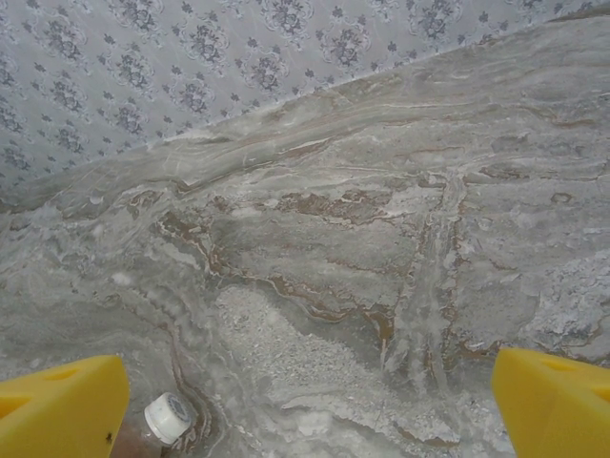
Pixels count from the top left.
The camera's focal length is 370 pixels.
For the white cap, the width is 3 cm.
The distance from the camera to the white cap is 25 cm.
